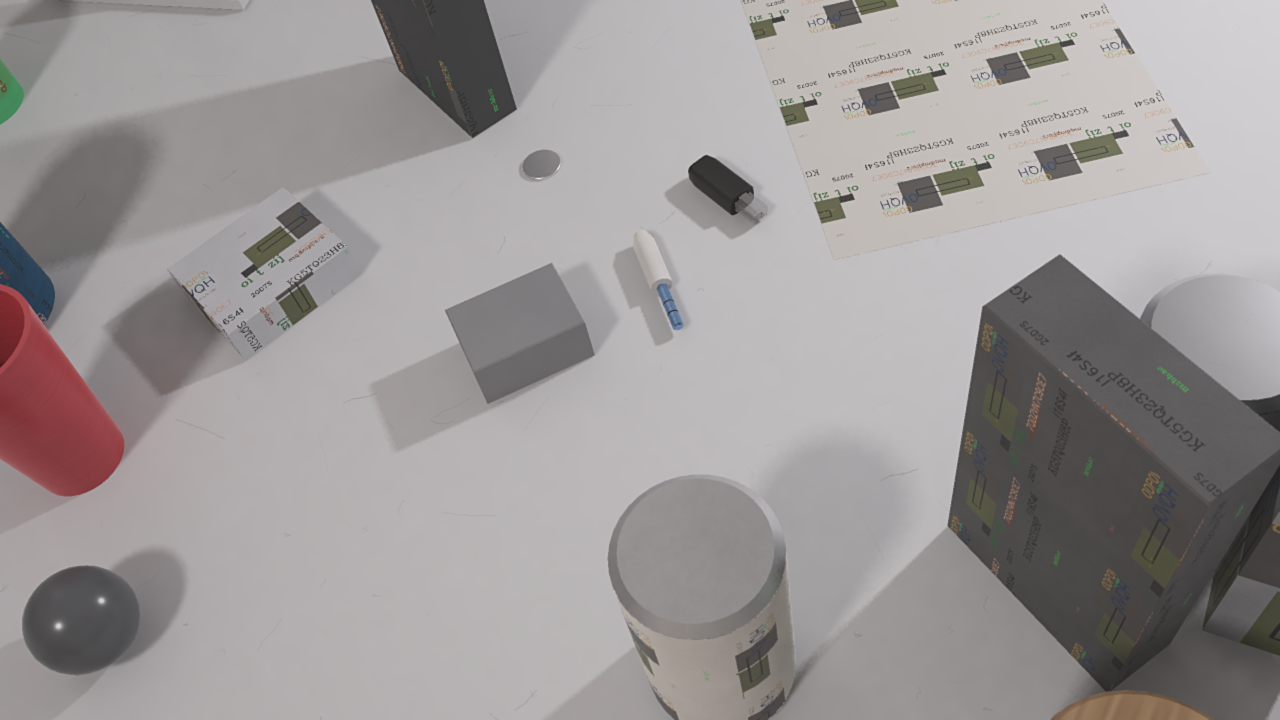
How far is the plug at column 726, row 188 from where the picture was taken? No need to be exact.

0.68 m

How far is the spot at column 362, row 1 from where the picture was taken? No need to be exact.

0.84 m

How far is the ball at column 81, row 620 from where the picture was taken? No need to be exact.

0.55 m

How far is the spot at column 1218, row 234 from where the picture was taken? No need to be exact.

0.63 m

How far is the coin at column 541, row 164 from where the picture was taken? No need to be exact.

0.73 m

How far is the spot at column 767, row 560 from where the picture was taken? No need to be exact.

0.44 m

